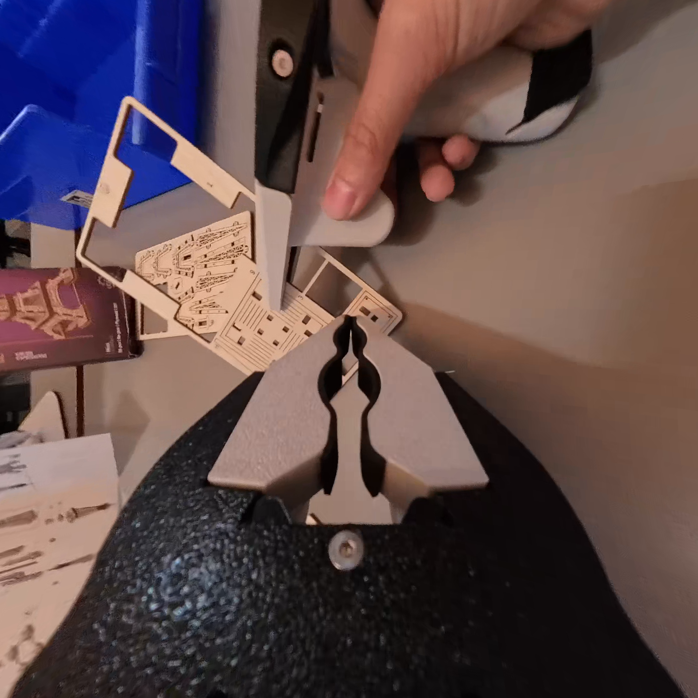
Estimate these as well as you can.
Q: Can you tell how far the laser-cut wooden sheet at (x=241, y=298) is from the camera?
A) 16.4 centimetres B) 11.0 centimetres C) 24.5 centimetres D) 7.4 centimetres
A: A) 16.4 centimetres
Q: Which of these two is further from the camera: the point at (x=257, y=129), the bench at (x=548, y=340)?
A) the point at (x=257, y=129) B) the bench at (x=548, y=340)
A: B) the bench at (x=548, y=340)
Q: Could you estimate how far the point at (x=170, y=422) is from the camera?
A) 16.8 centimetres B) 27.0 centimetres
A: B) 27.0 centimetres
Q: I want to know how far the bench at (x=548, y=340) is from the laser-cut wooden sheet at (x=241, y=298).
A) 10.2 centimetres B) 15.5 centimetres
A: B) 15.5 centimetres
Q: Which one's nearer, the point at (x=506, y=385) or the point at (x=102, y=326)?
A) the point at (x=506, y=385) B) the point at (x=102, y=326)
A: A) the point at (x=506, y=385)
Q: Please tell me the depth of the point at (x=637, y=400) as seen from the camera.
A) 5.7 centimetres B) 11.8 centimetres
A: B) 11.8 centimetres
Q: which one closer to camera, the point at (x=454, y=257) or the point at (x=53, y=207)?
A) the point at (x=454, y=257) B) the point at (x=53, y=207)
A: A) the point at (x=454, y=257)
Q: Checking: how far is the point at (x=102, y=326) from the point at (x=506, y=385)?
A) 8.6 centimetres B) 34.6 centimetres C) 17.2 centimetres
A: B) 34.6 centimetres
